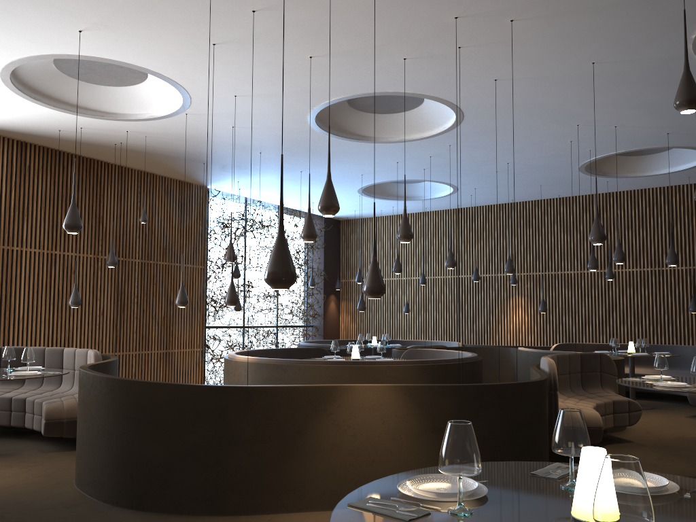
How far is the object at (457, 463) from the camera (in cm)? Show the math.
Endpoints: (455, 419), (464, 517)
Real size ≈ 32.7 cm
Apparent size = sqrt((464 - 455)^2 + (517 - 419)^2) = 98 px
Focal length ≈ 600 px
Depth = focal length * real size / apparent size = 600 * 32.7 / 98 = 200.2 cm
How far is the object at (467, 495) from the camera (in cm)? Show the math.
Endpoints: (398, 489), (486, 493)
Real size ≈ 32.9 cm
Apparent size = sqrt((486 - 398)^2 + (493 - 489)^2) = 88 px
Depth = focal length * real size / apparent size = 600 * 32.9 / 88 = 224.3 cm
